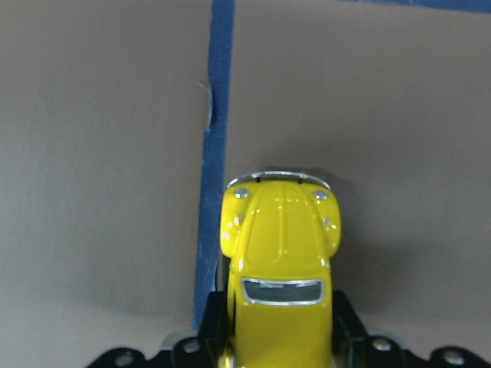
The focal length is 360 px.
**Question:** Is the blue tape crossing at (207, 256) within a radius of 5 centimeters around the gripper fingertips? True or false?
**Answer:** true

